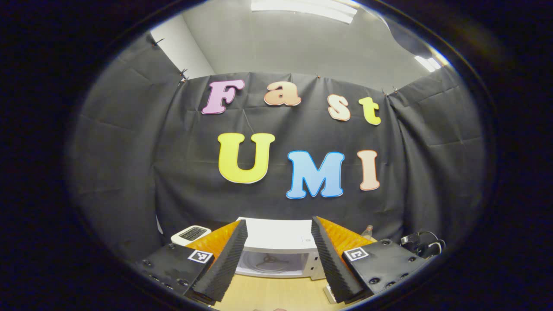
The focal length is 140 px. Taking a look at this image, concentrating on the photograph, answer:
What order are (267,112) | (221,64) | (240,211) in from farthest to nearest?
1. (221,64)
2. (267,112)
3. (240,211)

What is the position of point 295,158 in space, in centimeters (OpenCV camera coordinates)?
(11.2, -0.3, 80.4)

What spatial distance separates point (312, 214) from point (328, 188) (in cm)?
20.8

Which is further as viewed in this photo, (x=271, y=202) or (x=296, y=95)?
(x=296, y=95)

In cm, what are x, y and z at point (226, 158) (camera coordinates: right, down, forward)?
(-29.8, -0.3, 77.8)

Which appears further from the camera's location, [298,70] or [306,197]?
[298,70]

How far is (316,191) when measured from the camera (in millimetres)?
775

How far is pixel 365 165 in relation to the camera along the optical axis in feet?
2.590

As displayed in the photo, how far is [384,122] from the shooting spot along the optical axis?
2.712ft

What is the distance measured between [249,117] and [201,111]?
37.8 cm

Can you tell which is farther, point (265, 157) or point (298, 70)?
point (298, 70)

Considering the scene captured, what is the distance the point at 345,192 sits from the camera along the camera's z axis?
0.766 metres

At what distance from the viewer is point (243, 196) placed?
29.55 inches

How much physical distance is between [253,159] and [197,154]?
14.43 inches

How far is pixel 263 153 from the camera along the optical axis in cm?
79.3

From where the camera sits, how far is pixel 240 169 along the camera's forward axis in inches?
30.22

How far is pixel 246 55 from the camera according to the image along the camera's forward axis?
1.642 meters

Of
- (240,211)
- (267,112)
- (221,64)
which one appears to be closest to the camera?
(240,211)

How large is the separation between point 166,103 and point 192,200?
851 millimetres

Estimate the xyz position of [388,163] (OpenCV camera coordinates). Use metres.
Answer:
(0.830, 0.036, 0.777)

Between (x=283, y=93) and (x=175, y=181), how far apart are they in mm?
984

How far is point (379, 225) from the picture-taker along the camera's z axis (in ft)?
2.152

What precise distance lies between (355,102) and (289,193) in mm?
906
